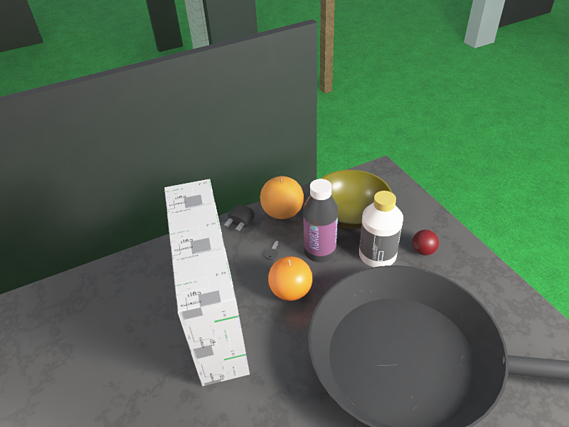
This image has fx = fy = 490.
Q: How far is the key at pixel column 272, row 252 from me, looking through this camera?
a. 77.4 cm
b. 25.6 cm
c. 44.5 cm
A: a
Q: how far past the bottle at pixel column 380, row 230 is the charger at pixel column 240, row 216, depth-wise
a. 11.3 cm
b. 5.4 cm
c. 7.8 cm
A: a
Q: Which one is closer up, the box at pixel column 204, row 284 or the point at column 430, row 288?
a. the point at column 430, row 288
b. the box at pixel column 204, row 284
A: b
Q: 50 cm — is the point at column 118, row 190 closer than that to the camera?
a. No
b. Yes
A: a
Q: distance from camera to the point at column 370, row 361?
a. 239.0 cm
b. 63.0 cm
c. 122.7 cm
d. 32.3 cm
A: b
